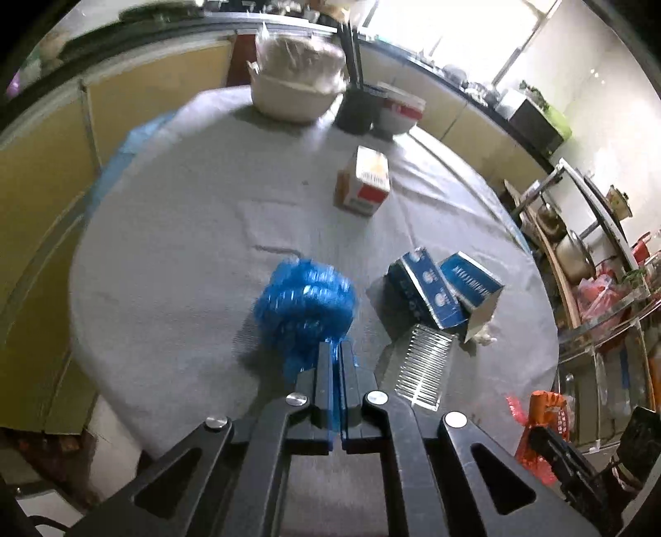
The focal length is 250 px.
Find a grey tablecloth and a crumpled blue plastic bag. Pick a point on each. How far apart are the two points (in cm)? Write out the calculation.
Grey tablecloth: at (173, 264), depth ~ 19.8 cm
Crumpled blue plastic bag: at (305, 302), depth ~ 14.7 cm
Offset across the image ~ 13.0 cm
Depth offset = 19.8 - 14.7 = 5.1 cm
Distance = sqrt(offset across the image**2 + depth offset**2) = sqrt(13.0**2 + 5.1**2) = 14.0 cm
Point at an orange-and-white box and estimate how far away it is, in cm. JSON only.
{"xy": [363, 181], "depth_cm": 28.2}
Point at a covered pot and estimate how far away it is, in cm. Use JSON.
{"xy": [298, 78], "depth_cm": 30.7}
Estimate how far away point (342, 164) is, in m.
0.362
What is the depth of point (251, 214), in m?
0.256
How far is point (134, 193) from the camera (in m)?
0.211
